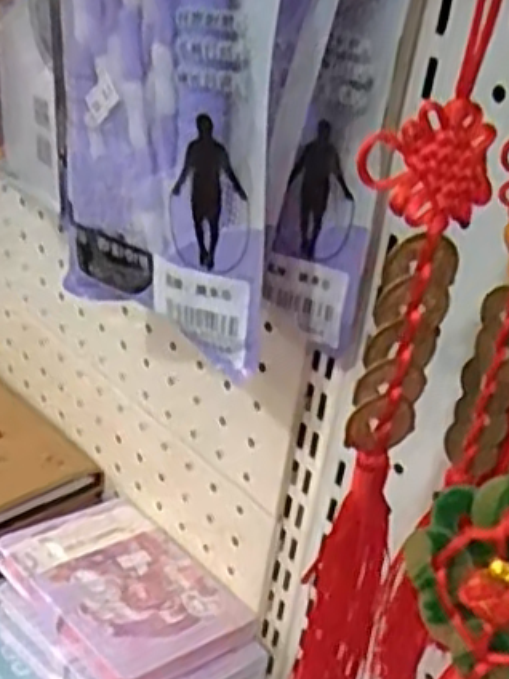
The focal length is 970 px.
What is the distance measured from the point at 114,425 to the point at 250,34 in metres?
0.357

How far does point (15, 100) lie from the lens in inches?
20.07

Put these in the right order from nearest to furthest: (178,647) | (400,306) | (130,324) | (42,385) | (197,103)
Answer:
(400,306) → (197,103) → (178,647) → (130,324) → (42,385)

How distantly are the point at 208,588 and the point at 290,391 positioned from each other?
15.8 cm

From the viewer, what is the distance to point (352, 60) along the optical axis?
405 mm

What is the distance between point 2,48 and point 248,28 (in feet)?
0.638

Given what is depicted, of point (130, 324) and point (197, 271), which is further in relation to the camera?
point (130, 324)

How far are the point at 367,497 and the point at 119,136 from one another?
0.620 ft

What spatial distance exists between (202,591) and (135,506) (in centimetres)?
8.9

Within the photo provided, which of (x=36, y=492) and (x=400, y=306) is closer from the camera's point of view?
(x=400, y=306)

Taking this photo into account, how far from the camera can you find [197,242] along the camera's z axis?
386mm

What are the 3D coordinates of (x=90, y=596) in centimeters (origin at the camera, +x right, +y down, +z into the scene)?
(-9.8, 15.3, 56.2)

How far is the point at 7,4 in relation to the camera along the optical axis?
1.576ft

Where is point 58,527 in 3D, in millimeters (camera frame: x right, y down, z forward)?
(-127, 121, 612)

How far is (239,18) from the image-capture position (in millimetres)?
350

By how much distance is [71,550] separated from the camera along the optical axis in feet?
1.952

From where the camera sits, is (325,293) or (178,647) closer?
(325,293)

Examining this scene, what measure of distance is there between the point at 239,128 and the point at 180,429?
258 millimetres

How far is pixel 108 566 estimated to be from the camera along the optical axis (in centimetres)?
58.9

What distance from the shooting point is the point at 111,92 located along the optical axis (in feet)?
1.313

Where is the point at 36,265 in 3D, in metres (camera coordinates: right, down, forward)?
(-0.152, -0.051, 0.675)

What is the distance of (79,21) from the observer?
0.401 m

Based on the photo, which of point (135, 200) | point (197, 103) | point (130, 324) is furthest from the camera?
point (130, 324)
